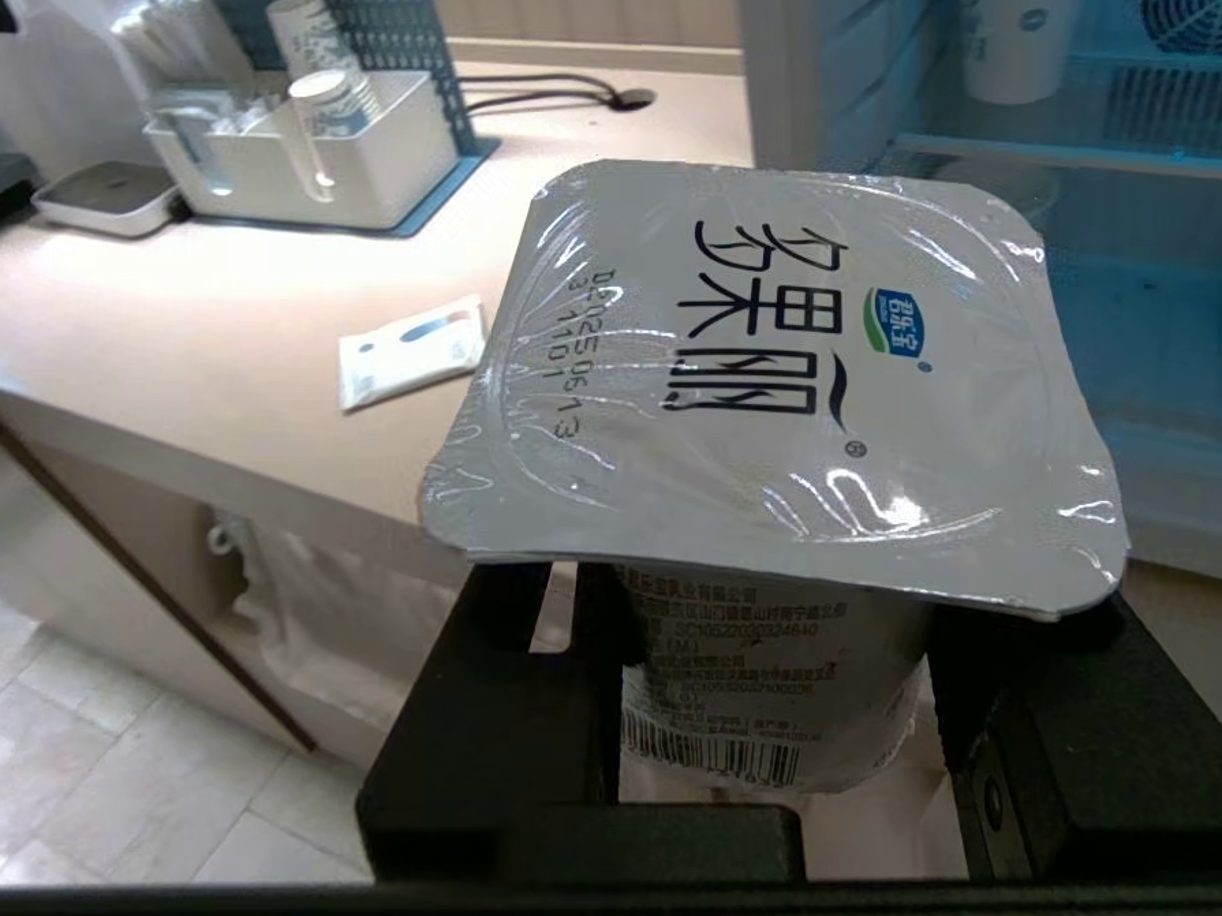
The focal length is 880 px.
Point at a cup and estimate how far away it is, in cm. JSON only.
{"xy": [1028, 27], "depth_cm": 44.7}
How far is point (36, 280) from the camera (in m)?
0.930
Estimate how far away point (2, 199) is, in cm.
104.6
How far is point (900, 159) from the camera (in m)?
0.482
